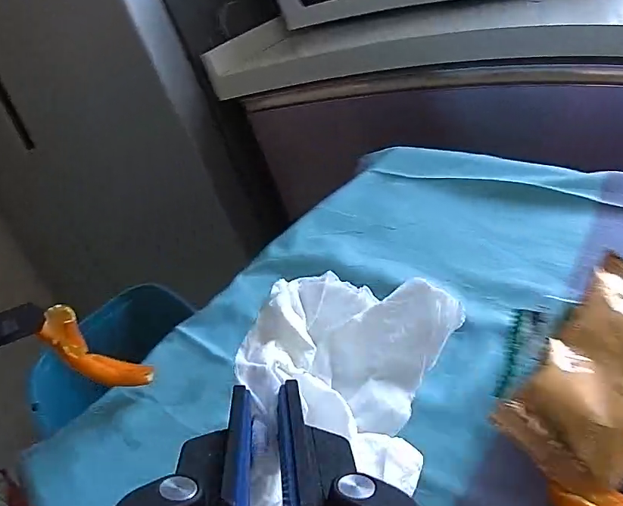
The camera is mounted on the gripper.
Query: How far back from the lens is pixel (x=286, y=241)?
Result: 35.4 centimeters.
Query: What is the depth value of pixel (x=121, y=82)?
Result: 67.2 centimeters.
Query: In this image, is pixel (x=397, y=404) over 30 centimeters away from the camera?
Result: Nope.
